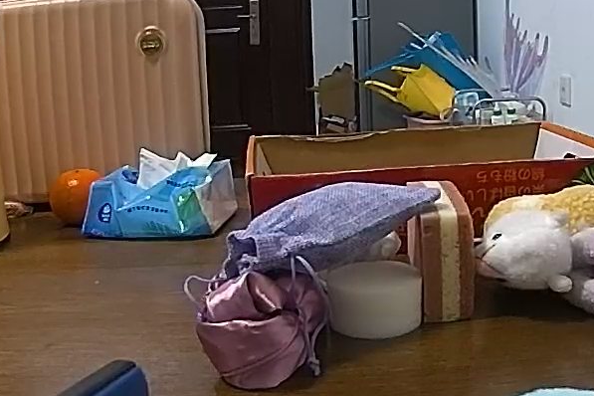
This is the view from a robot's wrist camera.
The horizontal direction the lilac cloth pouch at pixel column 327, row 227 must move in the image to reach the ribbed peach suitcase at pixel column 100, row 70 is left.
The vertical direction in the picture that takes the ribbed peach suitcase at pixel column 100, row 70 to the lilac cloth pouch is down.
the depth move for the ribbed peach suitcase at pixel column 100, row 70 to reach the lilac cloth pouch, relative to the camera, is closer
